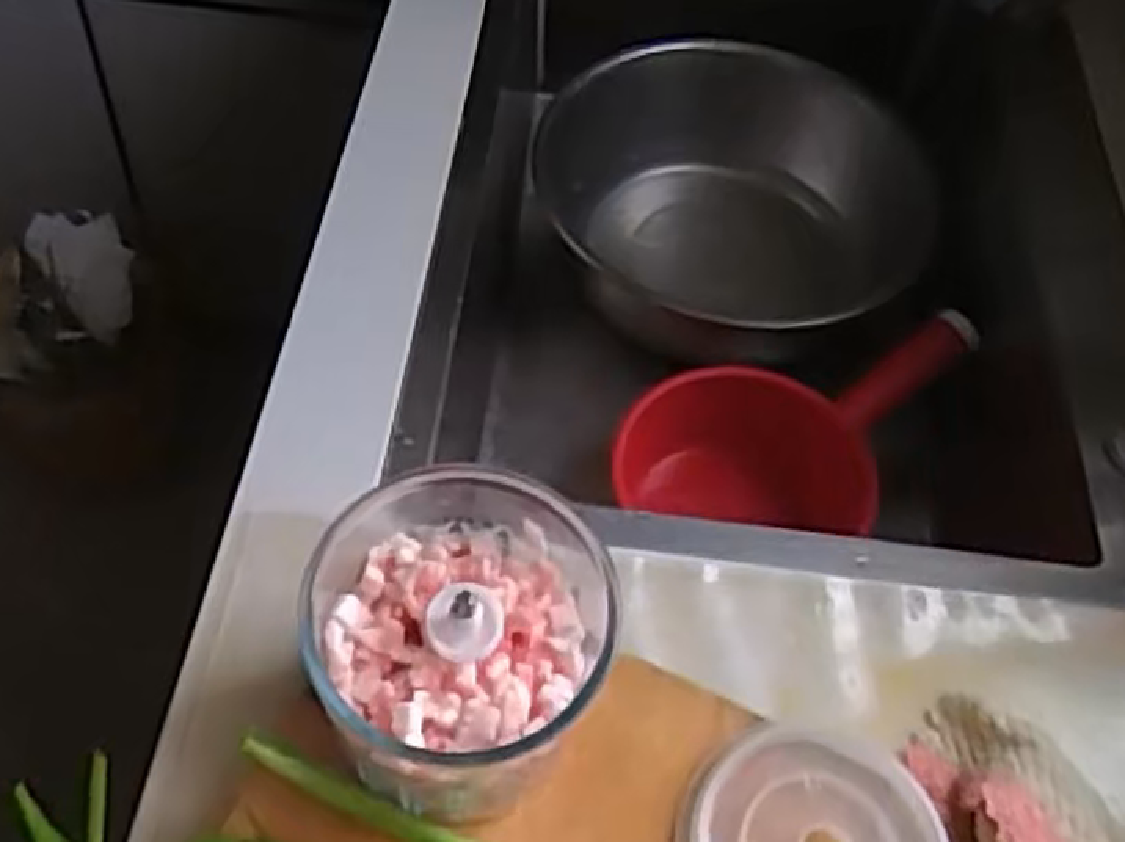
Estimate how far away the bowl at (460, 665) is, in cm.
47.5
